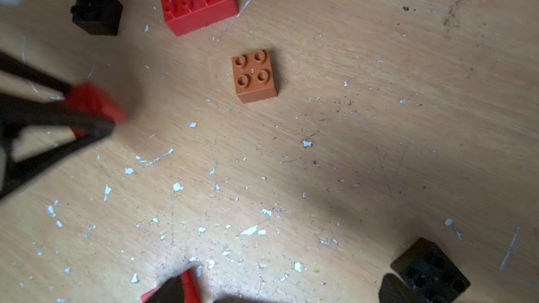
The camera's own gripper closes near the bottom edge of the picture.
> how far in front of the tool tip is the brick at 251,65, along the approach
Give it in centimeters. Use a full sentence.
The along-axis distance from the fingertips to the brick at 251,65 works out to 13.7 centimeters.
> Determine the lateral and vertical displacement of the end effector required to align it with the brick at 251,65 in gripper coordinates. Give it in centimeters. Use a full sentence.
The sideways and vertical offset from the gripper's axis to the brick at 251,65 is 2.1 centimeters to the left and 6.4 centimeters up.
